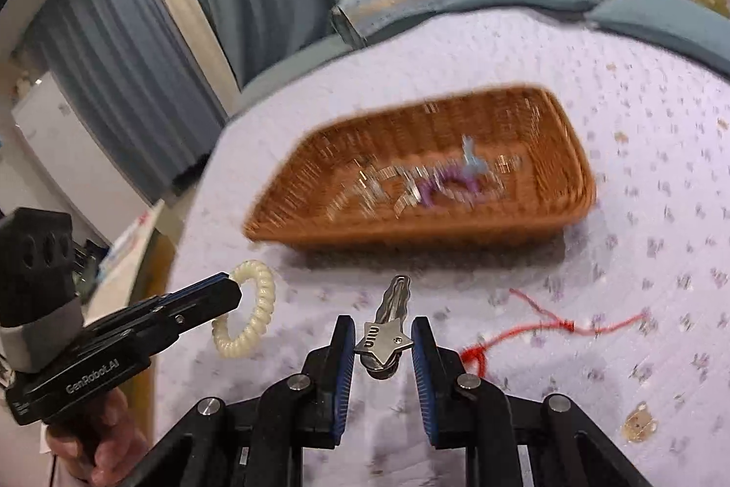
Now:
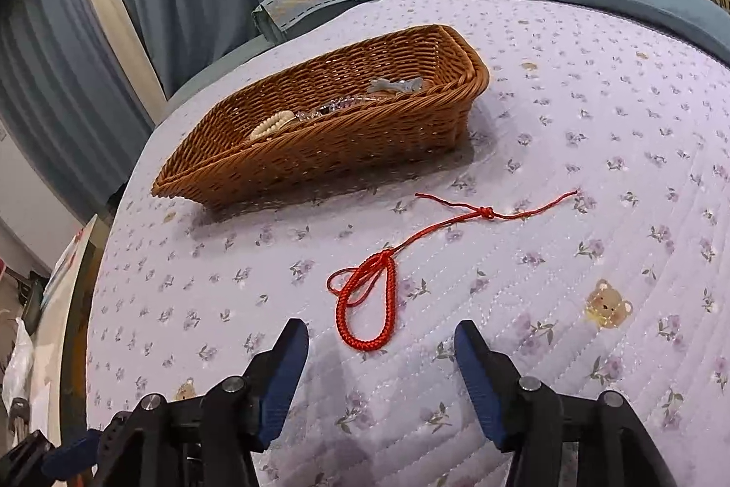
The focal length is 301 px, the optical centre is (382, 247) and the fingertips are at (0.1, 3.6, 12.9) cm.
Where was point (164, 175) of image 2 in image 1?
[256, 217]
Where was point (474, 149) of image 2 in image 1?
[565, 244]
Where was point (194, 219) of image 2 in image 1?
[284, 256]
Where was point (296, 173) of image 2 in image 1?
[397, 243]
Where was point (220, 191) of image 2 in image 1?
[315, 244]
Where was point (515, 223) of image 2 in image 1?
[589, 338]
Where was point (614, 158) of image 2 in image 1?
[684, 275]
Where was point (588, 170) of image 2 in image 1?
[660, 287]
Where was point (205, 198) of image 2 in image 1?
[297, 245]
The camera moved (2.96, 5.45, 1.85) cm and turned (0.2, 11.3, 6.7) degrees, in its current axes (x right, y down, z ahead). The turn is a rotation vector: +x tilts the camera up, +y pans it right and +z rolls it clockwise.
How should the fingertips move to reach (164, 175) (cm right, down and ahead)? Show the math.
Same point in image 1: (256, 217)
Lens distortion: too large to triangulate
Depth ≈ 22.0 cm
Right of the camera ≈ -20.3 cm
Down from the camera ≈ -6.7 cm
From the fingertips = (right, down, depth) - fingertips = (-20.3, -6.7, 22.0) - (0.1, 3.6, 12.9) = (-20.4, -10.3, 9.1) cm
Would closing now pinch that exact spot? no
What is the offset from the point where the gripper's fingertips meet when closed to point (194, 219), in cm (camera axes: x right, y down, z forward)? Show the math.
Same point in image 1: (284, 256)
Lens distortion: too large to triangulate
Depth ≈ 25.9 cm
Right of the camera ≈ -18.9 cm
Down from the camera ≈ -2.9 cm
From the fingertips = (right, down, depth) - fingertips = (-18.9, -2.9, 25.9) - (0.1, 3.6, 12.9) = (-19.0, -6.5, 13.0) cm
Would closing now pinch that exact spot? no
